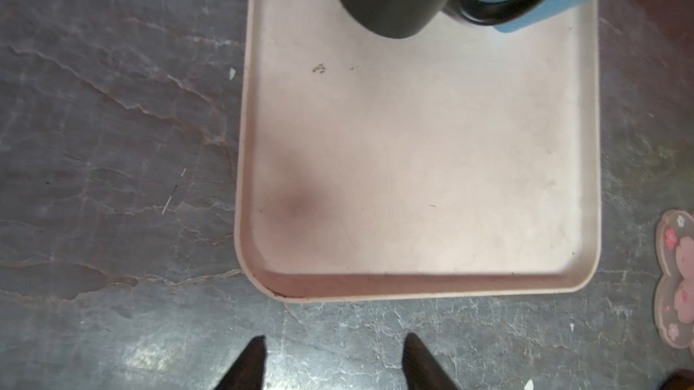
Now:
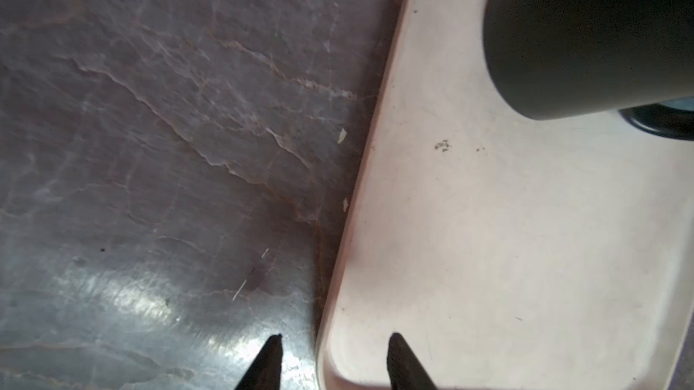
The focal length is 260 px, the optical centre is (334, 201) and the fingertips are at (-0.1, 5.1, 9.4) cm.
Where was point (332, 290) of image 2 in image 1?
[242, 194]
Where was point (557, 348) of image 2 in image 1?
[480, 229]
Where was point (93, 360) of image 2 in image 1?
[49, 275]
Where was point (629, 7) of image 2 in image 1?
out of view
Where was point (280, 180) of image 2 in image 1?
[186, 113]
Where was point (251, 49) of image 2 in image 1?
[145, 21]
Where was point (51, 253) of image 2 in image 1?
[6, 190]
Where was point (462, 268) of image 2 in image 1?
[363, 165]
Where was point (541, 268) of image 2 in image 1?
[442, 159]
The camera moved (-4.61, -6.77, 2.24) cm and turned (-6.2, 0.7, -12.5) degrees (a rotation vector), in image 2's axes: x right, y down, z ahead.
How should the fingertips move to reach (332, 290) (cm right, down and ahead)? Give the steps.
In image 1: (242, 194)
Lens distortion: small
Corrected for the turn = (242, 194) rotated by (6.2, -0.7, 12.5) degrees = (244, 145)
Parallax in y = 145 - 290 = -145 px
Pixels from centre = 145 - 201 = -56 px
Depth = (focal length * move down - pixels from centre * move ahead) / parallax = (260 * (-6.77) - (-56) * 2.24) / (-145) = (-1760.2 - (-125.44)) / (-145) = -1634.76 / (-145) = 11.3 cm
Right of the camera ~ -0.1 cm
Down from the camera ~ 3.6 cm
From the fingertips = (right, down, depth) - fingertips = (-0.1, 3.6, 11.3) - (-0.1, 5.1, 9.4) = (0.0, -1.5, 1.9) cm
Between the fingers? no
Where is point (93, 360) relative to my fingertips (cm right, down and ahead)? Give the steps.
In image 1: (49, 275)
Lens distortion: small
Corrected for the turn = (49, 275) rotated by (6.2, -0.7, 12.5) degrees = (39, 183)
Parallax in y = 183 - 360 = -177 px
Pixels from centre = 183 - 201 = -18 px
Depth = (focal length * move down - pixels from centre * move ahead) / parallax = (260 * (-6.77) - (-18) * 2.24) / (-177) = (-1760.2 - (-40.32)) / (-177) = -1719.88 / (-177) = 9.7 cm
Right of the camera ~ -9.1 cm
Down from the camera ~ 5.6 cm
From the fingertips = (right, down, depth) - fingertips = (-9.1, 5.6, 9.7) - (-0.1, 5.1, 9.4) = (-9.0, 0.5, 0.3) cm
Between the fingers? no
